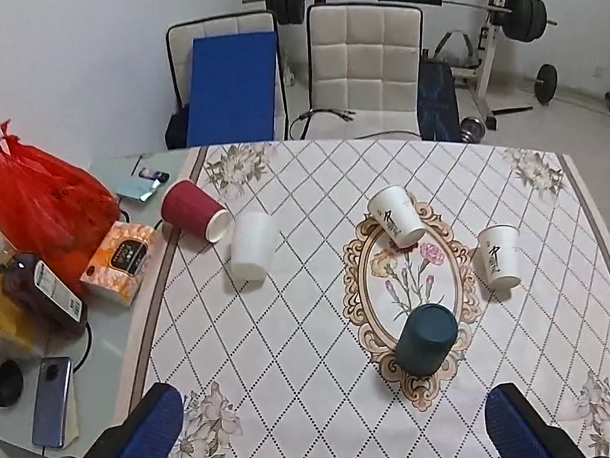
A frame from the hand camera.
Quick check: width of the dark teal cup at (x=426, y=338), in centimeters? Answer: 6.6 centimeters
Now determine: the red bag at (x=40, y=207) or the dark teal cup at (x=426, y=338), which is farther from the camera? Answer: the red bag
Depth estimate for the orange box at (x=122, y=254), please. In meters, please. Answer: 0.588 meters
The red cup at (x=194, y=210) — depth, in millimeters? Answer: 617 millimeters
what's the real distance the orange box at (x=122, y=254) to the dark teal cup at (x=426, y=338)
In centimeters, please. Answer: 50.6 centimeters
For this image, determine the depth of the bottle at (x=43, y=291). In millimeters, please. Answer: 457 millimeters
